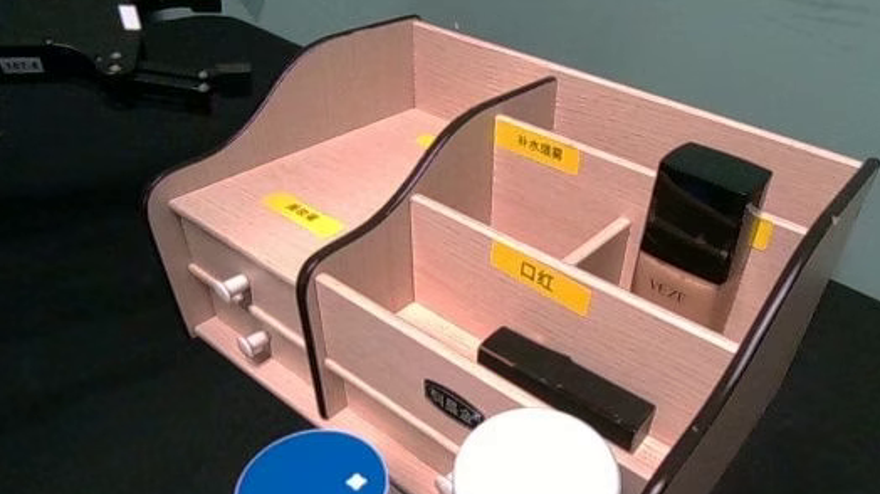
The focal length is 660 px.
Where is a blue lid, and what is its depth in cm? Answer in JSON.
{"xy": [313, 488], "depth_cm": 23.3}
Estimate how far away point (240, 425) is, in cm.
32.0
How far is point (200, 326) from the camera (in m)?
0.366
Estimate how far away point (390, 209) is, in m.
0.291
